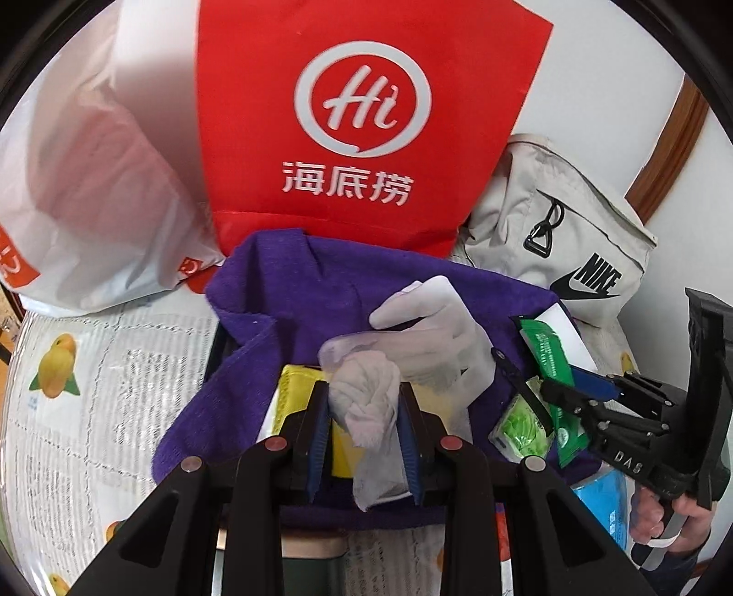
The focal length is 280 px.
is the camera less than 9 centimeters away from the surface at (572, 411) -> No
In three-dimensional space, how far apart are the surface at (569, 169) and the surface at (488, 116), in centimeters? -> Approximately 14.4 centimeters
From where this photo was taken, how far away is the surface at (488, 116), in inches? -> Approximately 5.6 inches
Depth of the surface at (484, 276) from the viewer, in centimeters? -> Approximately 25.6 centimeters
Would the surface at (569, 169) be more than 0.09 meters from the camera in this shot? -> Yes
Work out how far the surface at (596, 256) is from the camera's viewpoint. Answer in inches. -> Approximately 9.3 inches
